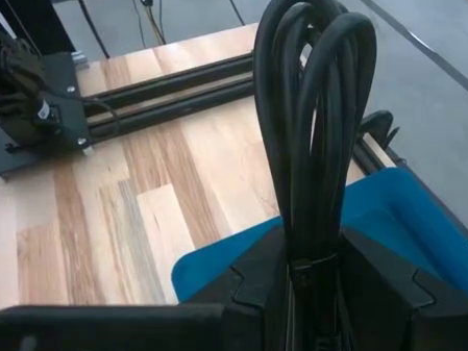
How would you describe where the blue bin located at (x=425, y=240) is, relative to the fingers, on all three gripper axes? Right by 14.7 cm; down by 13.5 cm; forward by 22.4 cm
